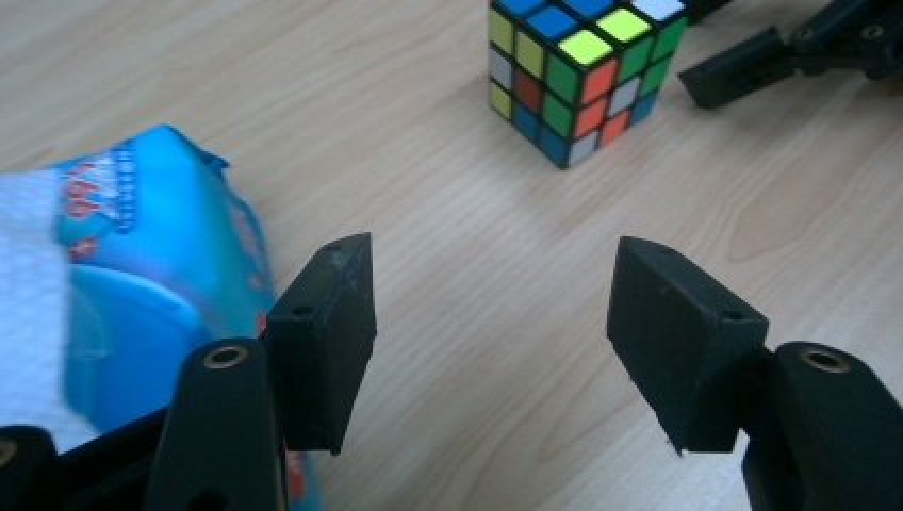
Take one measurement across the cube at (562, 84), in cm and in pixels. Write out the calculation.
Real span ≈ 7.4 cm
Endpoints: (490, 84), (661, 84)
Span in the image = 661 − 490 = 171 px
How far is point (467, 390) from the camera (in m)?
0.168
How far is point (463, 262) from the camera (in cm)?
19.3
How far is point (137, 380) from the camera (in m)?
0.114
